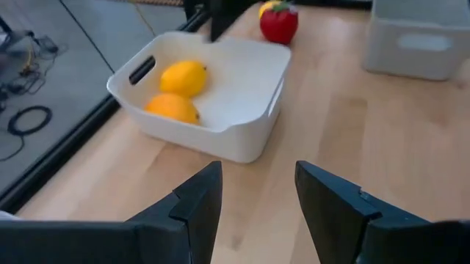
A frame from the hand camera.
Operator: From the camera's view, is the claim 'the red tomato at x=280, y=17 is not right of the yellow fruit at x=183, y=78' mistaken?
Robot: yes
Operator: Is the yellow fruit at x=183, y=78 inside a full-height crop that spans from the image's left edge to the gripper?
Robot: yes
